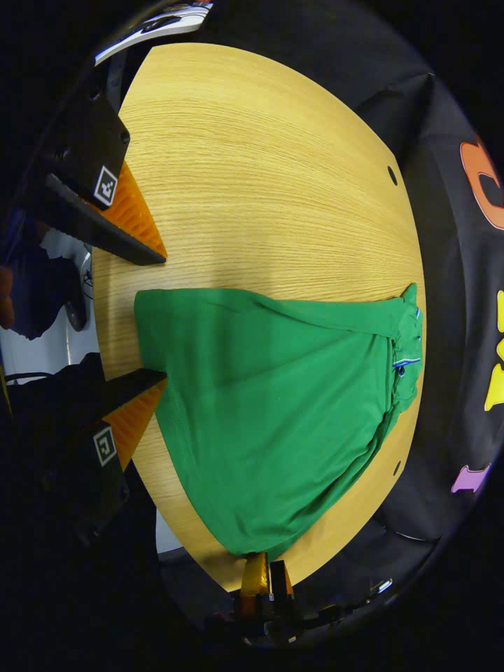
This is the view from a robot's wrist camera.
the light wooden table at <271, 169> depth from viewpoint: 153 millimetres
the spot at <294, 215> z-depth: 168 millimetres
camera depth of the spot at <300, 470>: 189 millimetres
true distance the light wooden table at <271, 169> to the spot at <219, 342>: 153 millimetres
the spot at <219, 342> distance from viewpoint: 141 millimetres
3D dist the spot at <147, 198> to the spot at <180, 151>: 49 millimetres
